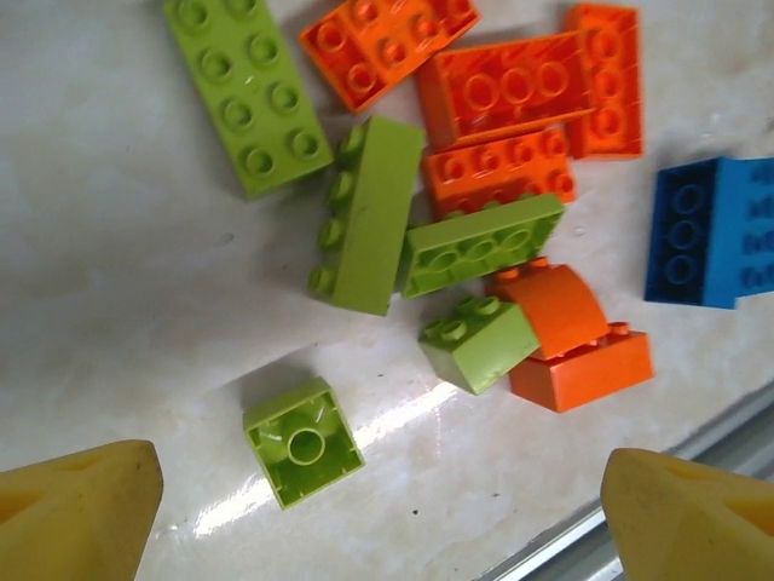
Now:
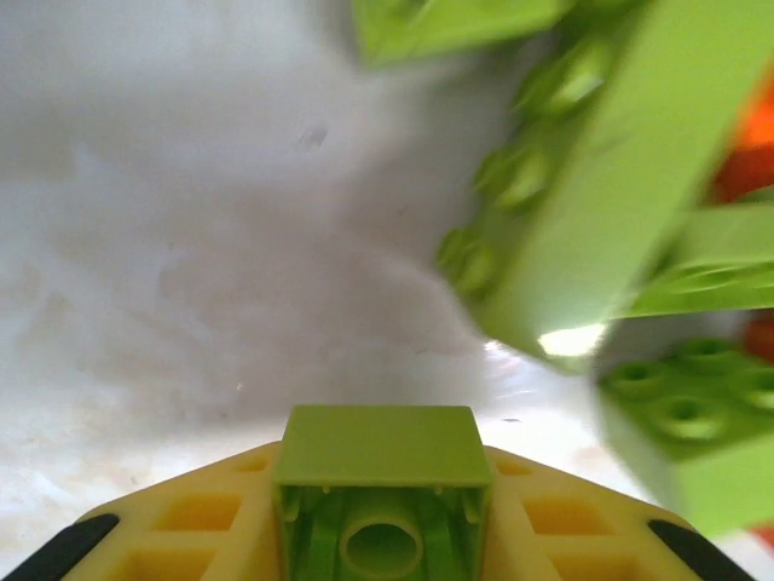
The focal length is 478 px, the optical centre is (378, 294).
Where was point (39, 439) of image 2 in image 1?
hidden
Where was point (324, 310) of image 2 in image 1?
[254, 333]
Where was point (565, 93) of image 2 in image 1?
[340, 193]
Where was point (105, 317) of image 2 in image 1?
[118, 371]
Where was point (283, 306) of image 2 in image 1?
[229, 337]
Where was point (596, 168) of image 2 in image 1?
[361, 220]
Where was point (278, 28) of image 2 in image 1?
[197, 188]
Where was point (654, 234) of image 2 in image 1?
[396, 242]
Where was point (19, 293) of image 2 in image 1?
[60, 369]
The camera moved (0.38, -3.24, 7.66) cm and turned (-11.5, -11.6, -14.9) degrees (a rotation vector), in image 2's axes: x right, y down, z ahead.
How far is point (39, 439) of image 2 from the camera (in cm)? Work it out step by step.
In image 1: hidden, so can't triangulate
Depth ≈ 11.0 cm
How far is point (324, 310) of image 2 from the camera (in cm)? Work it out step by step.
In image 1: (254, 333)
Lens distortion: small
Without the rotation = (254, 333) rotated by (11.5, 11.6, 14.9) degrees = (359, 218)
Disparity in y = 218 - 310 = -92 px
Pixels from centre = 218 - 294 = -76 px
Depth = (focal length * move down - pixels from centre * move ahead) / disparity = (478 * (-3.24) - (-76) * 7.66) / (-92) = (-1548.72 - (-582.16)) / (-92) = -966.56 / (-92) = 10.5 cm
